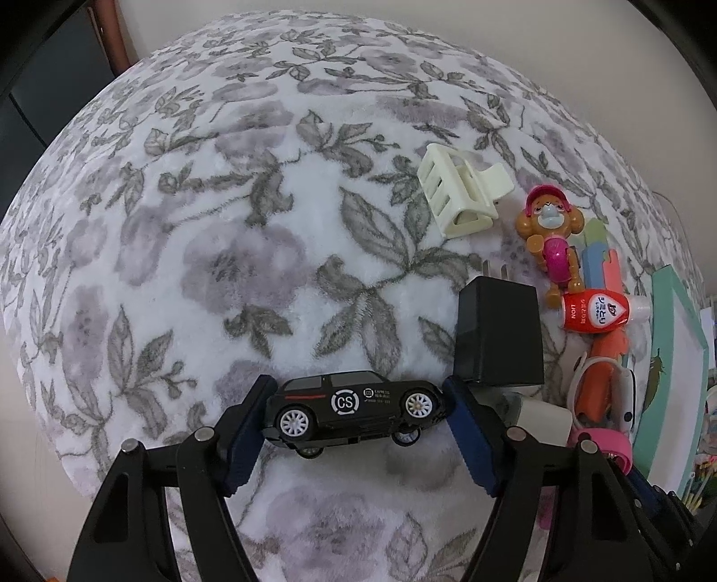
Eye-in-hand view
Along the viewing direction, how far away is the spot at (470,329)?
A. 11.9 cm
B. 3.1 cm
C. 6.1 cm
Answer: A.
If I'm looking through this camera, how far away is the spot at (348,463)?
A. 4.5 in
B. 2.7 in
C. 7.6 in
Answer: A.
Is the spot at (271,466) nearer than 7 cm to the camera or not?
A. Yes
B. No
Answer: B.
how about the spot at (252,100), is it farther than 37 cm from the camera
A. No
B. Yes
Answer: A.
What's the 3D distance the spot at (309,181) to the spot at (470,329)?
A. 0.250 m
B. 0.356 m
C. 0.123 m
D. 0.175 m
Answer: C.
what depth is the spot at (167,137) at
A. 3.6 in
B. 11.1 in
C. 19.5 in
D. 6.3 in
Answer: D.
